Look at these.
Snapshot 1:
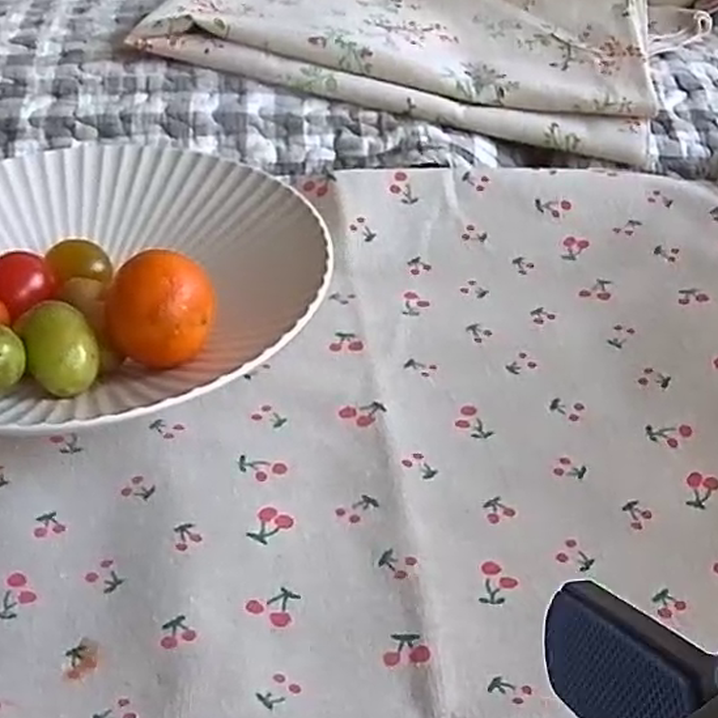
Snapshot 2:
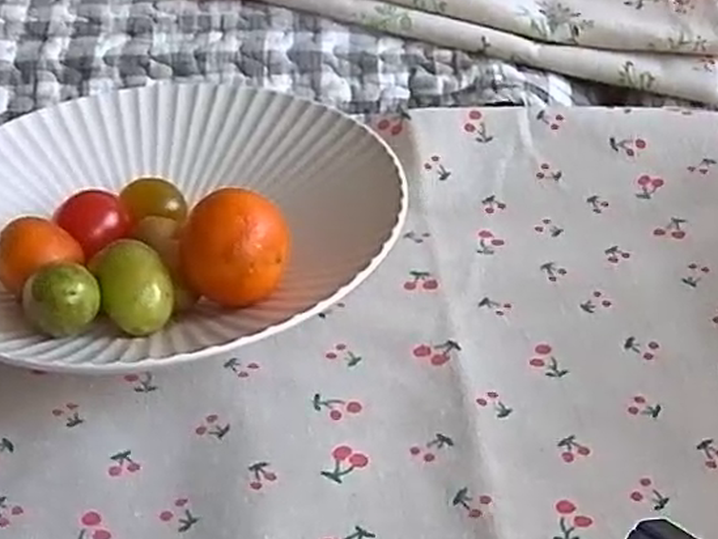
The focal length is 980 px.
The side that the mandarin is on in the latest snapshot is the left.
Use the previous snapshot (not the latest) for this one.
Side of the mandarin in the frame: left.
